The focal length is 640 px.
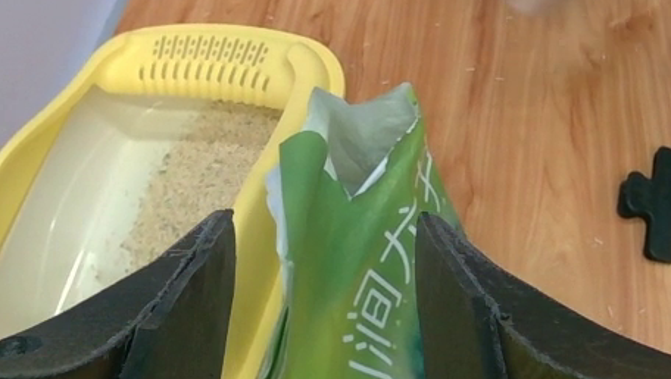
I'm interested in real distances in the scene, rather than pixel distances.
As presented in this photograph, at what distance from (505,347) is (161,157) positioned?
2.049ft

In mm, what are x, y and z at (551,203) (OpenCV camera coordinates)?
(184, 11, 547)

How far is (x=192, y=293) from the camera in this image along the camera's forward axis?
98mm

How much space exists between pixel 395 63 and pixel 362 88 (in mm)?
44

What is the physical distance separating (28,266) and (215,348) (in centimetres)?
53.5

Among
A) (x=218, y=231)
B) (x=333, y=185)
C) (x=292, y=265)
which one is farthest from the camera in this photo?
(x=333, y=185)

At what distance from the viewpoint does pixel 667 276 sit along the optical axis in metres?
0.50

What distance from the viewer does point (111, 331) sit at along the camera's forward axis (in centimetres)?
8.1

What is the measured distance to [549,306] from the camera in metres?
0.10

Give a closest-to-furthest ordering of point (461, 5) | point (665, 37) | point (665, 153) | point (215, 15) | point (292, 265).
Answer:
point (292, 265)
point (665, 153)
point (665, 37)
point (461, 5)
point (215, 15)

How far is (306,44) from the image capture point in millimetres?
571

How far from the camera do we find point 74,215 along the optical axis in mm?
632

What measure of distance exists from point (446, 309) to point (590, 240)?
17.91 inches

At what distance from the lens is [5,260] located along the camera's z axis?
55.9 centimetres

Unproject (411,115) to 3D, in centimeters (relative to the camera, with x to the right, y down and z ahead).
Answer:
(4.1, -4.1, 34.9)

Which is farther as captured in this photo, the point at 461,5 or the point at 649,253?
the point at 461,5

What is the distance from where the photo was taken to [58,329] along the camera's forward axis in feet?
0.27

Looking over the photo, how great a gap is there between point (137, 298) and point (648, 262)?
49.8 centimetres

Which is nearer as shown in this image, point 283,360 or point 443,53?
point 283,360

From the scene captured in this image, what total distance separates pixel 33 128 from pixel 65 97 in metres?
0.05

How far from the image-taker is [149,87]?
608 mm

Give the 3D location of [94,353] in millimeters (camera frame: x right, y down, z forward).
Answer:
(-26, 18, 70)
